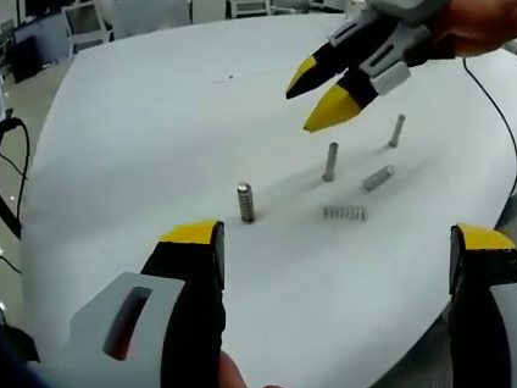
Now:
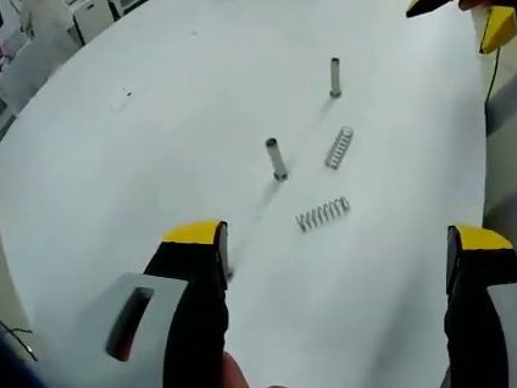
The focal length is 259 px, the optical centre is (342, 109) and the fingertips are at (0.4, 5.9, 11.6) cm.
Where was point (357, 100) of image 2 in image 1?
[409, 154]
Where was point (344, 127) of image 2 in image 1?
[388, 166]
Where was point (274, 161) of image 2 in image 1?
[328, 164]
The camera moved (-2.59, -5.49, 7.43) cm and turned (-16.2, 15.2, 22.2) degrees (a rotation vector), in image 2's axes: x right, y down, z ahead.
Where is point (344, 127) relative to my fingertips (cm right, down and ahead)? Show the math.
Match in image 1: (388, 166)
Lens distortion: small
Corrected for the turn = (388, 166) rotated by (16.2, -15.2, -22.2) degrees = (323, 85)
Parallax in y = 85 - 127 = -42 px
Pixels from centre = 85 - 109 = -24 px
Depth = (focal length * move down - pixels from centre * move ahead) / parallax = (259 * (-5.49) - (-24) * 7.43) / (-42) = (-1421.91 - (-178.32)) / (-42) = -1243.59 / (-42) = 29.6 cm
Right of the camera = (x - centre x) * depth / focal length = (344 - 342) * 29.6 / 259 = 0.2 cm
Down from the camera = (y - centre y) * depth / focal length = (127 - 109) * 29.6 / 259 = 2.1 cm
Offset = (right, down, depth) - fingertips = (0.2, 2.1, 29.6) - (0.4, 5.9, 11.6) = (-0.2, -3.8, 18.0) cm
Would closing now pinch that exact spot? no
